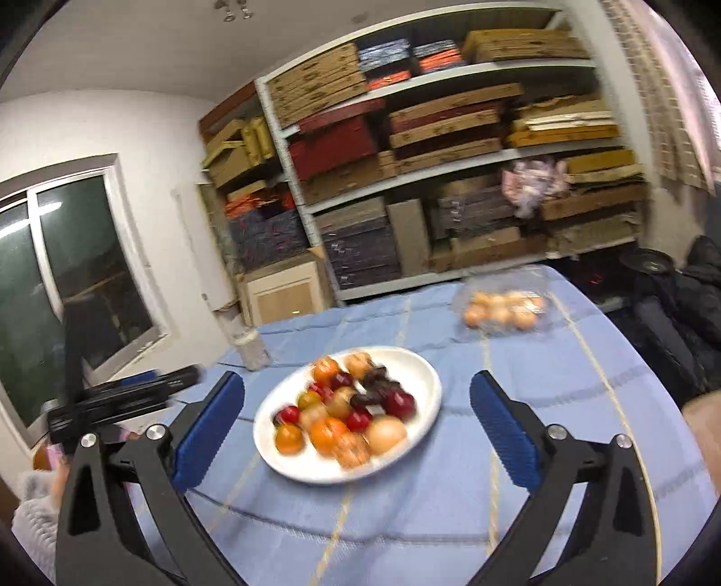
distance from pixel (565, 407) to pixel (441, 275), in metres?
1.193 m
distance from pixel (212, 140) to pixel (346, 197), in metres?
1.079 m
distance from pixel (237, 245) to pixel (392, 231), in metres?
1.082 m
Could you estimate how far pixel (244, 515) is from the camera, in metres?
0.230 m
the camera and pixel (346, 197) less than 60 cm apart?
no
